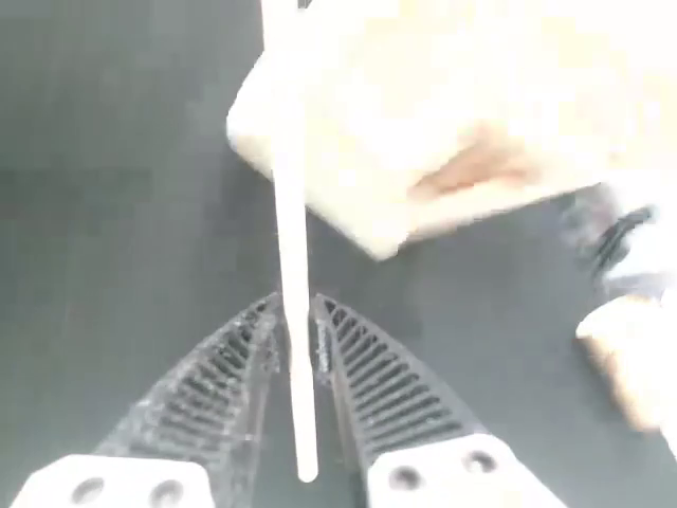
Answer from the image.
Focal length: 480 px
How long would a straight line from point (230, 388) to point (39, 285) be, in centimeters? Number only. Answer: 18.8
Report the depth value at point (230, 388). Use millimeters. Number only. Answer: 97
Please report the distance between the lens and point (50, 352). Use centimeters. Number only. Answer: 23.3
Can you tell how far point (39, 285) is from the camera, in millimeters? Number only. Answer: 238
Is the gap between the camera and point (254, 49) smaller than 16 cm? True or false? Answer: false
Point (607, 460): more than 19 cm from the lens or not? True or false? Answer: true
